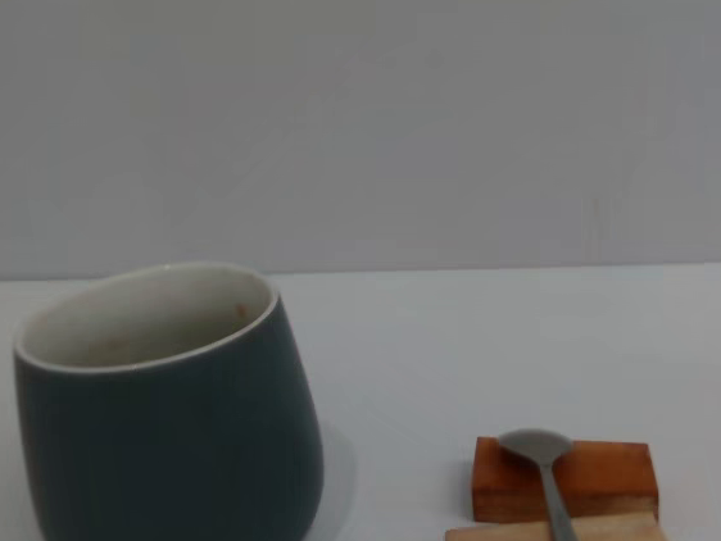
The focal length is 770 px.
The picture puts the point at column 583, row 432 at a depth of 315 mm.
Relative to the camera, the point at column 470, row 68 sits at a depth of 426 mm.
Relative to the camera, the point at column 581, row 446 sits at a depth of 274 mm.
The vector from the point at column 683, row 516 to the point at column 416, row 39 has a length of 274 mm.
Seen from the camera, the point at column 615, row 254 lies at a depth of 466 mm.
